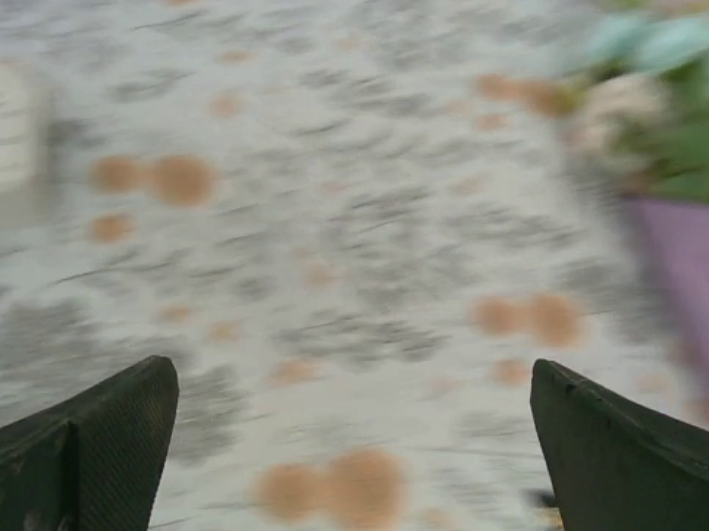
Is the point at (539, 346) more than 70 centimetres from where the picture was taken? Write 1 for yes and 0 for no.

0

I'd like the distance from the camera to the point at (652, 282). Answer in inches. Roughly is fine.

It's roughly 17 inches from the lens.

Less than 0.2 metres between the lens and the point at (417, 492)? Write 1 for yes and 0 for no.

0

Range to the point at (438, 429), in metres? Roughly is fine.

Approximately 0.34 metres.

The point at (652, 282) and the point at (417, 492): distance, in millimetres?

Straight line: 239 millimetres.

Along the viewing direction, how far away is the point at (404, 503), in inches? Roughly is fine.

It's about 12 inches away.

